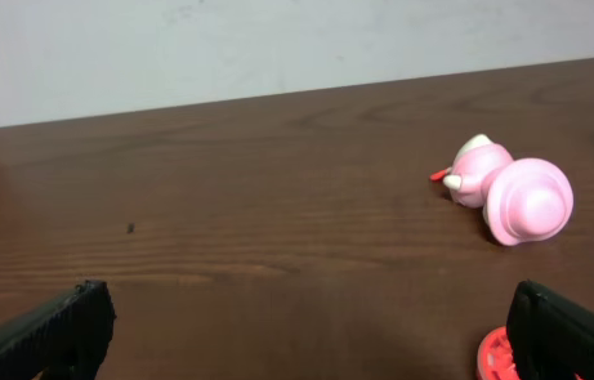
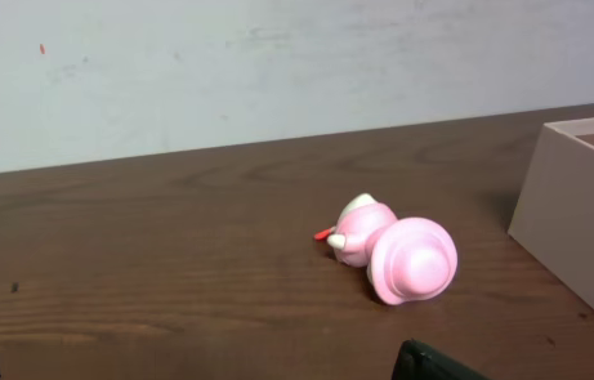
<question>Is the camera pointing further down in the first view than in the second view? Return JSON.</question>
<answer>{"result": "yes"}</answer>
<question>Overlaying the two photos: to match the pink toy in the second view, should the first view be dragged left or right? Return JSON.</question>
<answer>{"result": "left"}</answer>
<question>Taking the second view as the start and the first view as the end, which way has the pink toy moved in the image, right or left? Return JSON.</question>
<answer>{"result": "right"}</answer>
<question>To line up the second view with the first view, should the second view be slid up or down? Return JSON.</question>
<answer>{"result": "up"}</answer>
